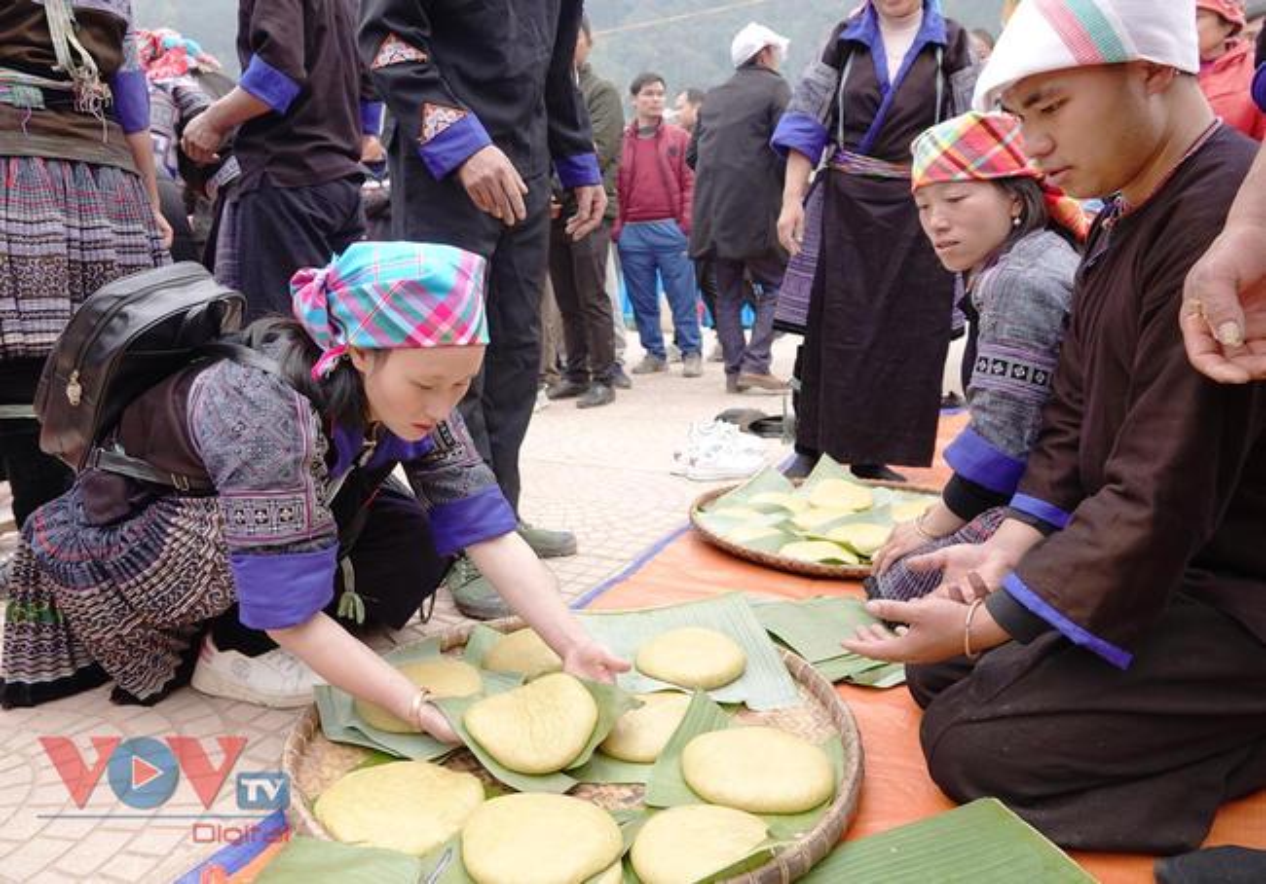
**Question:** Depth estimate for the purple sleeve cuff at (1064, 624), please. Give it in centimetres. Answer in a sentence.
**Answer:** The estimated depth of the purple sleeve cuff at (1064, 624) from the camera is 149.7 centimetres.

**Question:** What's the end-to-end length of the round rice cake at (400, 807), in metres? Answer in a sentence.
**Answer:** The real-world length of the round rice cake at (400, 807) comes to approximately 0.204 metres.

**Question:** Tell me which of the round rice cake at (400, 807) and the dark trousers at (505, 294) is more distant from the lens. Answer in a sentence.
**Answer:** Between the round rice cake at (400, 807) and the dark trousers at (505, 294), the one lying at greater depth is the dark trousers.

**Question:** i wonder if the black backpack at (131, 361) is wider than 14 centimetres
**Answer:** Yes

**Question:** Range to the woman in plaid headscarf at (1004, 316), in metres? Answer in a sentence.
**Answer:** The distance from the camera to the woman in plaid headscarf at (1004, 316) is 1.995 metres.

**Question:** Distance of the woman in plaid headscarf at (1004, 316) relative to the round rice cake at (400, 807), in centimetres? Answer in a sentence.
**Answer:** The vector from the round rice cake at (400, 807) to the woman in plaid headscarf at (1004, 316) has a length of 115.5 centimetres.

